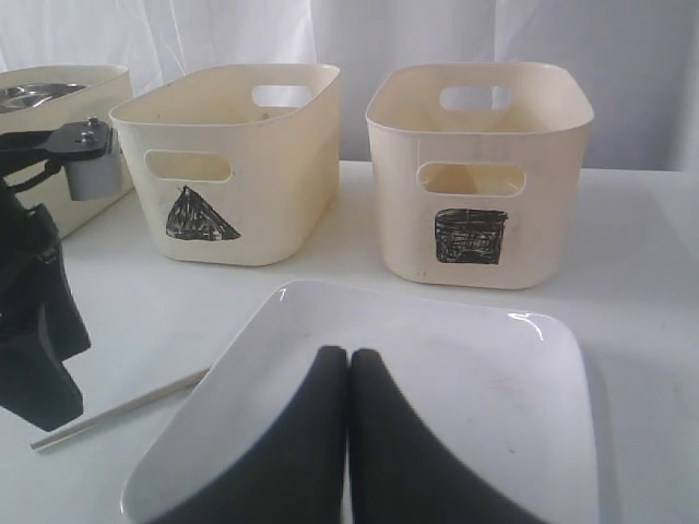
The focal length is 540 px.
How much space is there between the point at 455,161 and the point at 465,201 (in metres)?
0.032

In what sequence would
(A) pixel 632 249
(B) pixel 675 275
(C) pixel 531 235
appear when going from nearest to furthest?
(C) pixel 531 235 < (B) pixel 675 275 < (A) pixel 632 249

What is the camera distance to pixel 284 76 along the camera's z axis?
66.2 centimetres

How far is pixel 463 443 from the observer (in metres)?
0.317

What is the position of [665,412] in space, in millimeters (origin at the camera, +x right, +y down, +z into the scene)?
(193, 104, 331)

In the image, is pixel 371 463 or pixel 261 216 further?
pixel 261 216

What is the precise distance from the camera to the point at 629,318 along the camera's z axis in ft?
1.352

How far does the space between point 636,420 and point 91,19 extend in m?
0.867

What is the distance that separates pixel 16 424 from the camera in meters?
0.358

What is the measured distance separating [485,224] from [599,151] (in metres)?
0.411

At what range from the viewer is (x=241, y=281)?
0.497 meters

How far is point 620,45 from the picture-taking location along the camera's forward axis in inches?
26.03

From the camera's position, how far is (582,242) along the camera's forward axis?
51.8 centimetres

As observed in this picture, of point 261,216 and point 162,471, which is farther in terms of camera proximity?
point 261,216

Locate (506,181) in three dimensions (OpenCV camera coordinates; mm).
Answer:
(125, -47, 427)

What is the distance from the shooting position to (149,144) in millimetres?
463

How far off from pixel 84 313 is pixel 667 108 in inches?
27.63

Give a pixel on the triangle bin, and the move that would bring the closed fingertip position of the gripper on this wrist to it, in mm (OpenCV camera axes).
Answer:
(228, 163), offset (-101, -98, 337)
